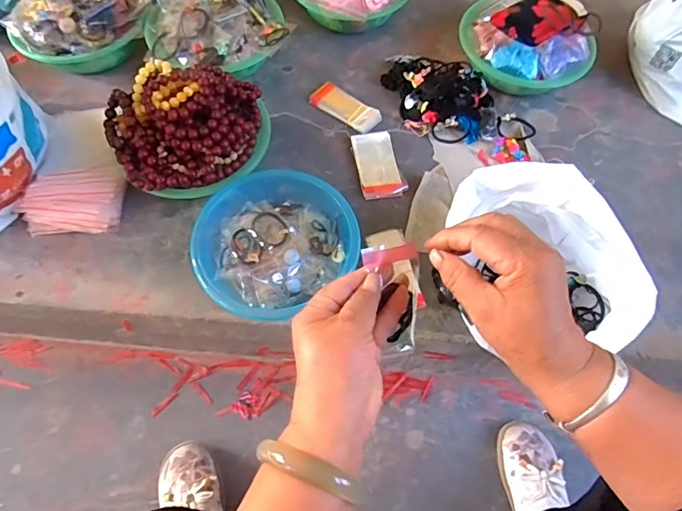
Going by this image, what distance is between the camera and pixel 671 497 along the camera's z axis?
0.880 feet

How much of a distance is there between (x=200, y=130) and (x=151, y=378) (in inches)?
17.28

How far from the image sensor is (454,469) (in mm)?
750

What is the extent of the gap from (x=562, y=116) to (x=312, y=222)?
0.53 meters

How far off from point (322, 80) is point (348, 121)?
115mm

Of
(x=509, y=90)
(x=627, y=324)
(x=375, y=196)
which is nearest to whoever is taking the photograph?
(x=627, y=324)

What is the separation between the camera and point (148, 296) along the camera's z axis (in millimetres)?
672

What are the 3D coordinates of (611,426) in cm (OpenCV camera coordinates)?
(16.3, 10.3, 27.8)

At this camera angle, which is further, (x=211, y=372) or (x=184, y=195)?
(x=211, y=372)

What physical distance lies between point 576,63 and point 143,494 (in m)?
1.01

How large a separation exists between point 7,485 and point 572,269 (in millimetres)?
936

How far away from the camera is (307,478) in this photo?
10.43 inches

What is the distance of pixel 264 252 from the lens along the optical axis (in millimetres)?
644

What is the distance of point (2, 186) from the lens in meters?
0.66

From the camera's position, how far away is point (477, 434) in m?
0.77

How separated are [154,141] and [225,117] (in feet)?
0.35

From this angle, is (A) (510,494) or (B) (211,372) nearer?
(A) (510,494)

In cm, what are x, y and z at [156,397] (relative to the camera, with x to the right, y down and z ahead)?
(-31.4, 24.2, 79.0)

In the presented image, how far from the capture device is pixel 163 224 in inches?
28.47

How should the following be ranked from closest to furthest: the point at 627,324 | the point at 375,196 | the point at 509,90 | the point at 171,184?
the point at 627,324 < the point at 171,184 < the point at 375,196 < the point at 509,90

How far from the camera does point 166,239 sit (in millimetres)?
712

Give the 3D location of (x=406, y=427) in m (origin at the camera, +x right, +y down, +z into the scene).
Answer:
(0.110, 0.288, 0.774)

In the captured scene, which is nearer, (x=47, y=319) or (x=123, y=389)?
(x=47, y=319)
